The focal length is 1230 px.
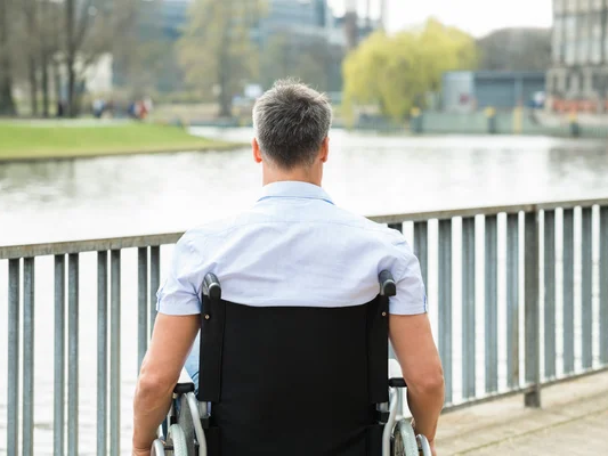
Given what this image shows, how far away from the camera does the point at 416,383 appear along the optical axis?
8.21 feet

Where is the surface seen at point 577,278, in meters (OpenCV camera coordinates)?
(2.50, 0.46, 11.22)

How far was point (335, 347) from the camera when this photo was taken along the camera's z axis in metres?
2.40

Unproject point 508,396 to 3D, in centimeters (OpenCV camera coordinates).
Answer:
(83, 68, 500)

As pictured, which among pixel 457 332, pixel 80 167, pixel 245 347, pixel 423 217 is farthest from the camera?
pixel 80 167

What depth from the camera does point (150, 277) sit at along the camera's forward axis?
422 cm

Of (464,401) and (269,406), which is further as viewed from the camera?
(464,401)

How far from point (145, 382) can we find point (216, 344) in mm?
168

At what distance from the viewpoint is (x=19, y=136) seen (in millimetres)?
58327

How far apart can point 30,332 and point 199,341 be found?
1.11 m

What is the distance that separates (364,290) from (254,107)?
43 cm

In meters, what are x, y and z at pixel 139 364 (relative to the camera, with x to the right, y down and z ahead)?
(-0.56, 0.46, 4.17)

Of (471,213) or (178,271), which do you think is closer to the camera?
(178,271)

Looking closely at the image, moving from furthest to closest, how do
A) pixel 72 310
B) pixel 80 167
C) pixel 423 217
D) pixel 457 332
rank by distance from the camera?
pixel 80 167
pixel 457 332
pixel 423 217
pixel 72 310

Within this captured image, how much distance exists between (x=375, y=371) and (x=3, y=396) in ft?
13.4

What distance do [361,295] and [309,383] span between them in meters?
0.20

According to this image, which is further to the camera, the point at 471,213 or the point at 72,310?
the point at 471,213

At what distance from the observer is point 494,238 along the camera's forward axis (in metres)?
4.84

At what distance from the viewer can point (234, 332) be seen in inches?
94.2

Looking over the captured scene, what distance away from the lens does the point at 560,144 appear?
2957 inches

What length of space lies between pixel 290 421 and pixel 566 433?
95.9 inches

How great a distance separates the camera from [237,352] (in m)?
2.39

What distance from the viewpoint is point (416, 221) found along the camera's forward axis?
4505mm
